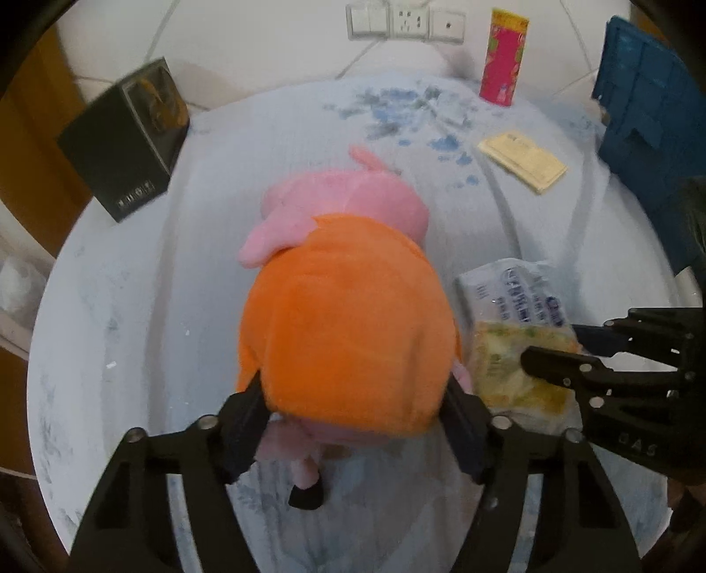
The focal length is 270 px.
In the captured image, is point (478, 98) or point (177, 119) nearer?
point (177, 119)

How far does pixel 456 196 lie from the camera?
0.765 feet

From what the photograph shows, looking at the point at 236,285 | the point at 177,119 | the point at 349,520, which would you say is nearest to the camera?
the point at 349,520

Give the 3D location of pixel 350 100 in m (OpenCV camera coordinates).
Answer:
(-0.002, -0.316, 0.352)

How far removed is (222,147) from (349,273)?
35.5 centimetres

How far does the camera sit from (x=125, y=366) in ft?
0.57

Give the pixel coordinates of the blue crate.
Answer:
(649, 118)

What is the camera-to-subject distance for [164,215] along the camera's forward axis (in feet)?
0.85

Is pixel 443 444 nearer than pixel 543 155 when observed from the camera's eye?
Yes

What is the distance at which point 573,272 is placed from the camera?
0.19m

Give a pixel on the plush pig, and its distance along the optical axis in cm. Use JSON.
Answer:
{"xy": [348, 331], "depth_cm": 8.5}

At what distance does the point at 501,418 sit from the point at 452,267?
143mm

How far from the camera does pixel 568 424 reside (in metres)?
0.11

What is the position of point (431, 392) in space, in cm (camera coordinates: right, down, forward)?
(2.8, 3.3, 8.8)

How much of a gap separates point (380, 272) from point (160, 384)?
19.4cm

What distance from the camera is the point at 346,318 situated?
8.6cm

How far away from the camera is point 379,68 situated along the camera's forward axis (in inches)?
16.49

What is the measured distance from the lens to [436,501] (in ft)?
0.41

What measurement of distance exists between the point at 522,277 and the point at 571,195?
0.660 feet
